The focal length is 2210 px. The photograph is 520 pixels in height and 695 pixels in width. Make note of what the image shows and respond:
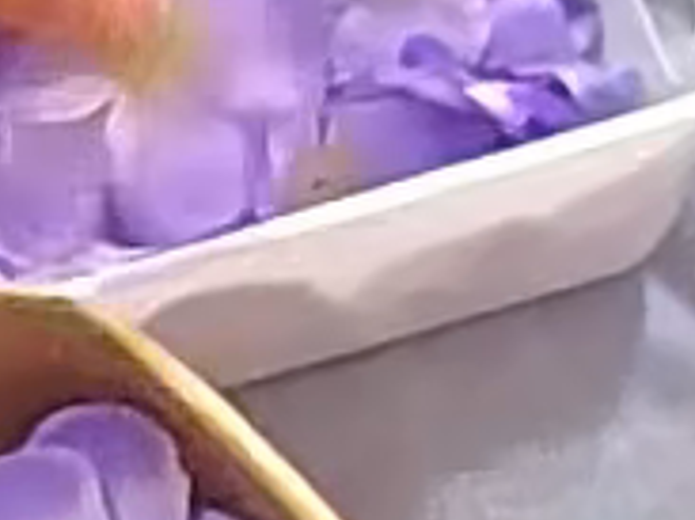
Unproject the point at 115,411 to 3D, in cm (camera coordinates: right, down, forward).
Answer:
(-3.3, 2.1, 31.2)

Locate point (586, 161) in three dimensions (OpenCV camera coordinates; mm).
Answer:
(35, -14, 320)

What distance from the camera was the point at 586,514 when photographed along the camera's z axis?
35.3 centimetres

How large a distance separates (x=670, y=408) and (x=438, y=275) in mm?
46

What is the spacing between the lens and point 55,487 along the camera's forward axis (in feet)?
1.021

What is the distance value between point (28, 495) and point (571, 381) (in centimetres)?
9.7

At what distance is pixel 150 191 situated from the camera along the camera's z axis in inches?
11.35

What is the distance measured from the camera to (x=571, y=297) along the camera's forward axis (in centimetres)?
36.9

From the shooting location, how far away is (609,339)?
36.4 centimetres

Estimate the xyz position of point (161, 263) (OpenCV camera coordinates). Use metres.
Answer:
(-0.026, 0.001, 0.310)

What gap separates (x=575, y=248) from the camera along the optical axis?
0.355 m

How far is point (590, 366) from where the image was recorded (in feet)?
1.186

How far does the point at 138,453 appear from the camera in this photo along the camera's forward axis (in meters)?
0.312

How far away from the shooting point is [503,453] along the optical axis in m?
0.358
